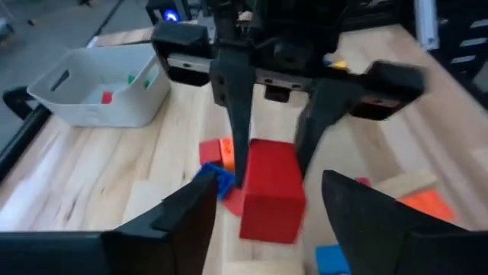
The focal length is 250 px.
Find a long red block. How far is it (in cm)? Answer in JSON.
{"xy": [273, 210], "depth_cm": 11.4}
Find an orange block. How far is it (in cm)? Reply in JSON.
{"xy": [226, 141], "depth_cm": 34.5}
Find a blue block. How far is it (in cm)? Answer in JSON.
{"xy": [328, 251], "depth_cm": 23.9}
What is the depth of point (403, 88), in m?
0.157
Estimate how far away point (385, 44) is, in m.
0.479
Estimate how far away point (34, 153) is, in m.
0.417
